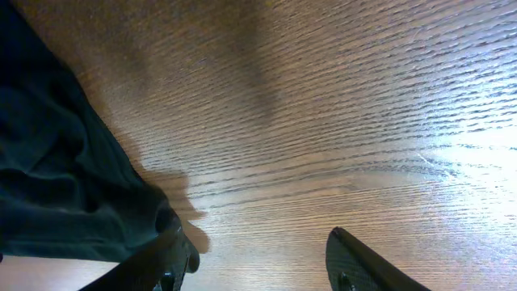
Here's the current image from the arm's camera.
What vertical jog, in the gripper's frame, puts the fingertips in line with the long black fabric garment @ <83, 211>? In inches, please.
Down by 1.6 in
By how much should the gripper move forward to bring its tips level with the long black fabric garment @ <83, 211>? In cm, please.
6.7 cm
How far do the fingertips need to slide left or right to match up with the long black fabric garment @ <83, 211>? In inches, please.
Left by 4.5 in
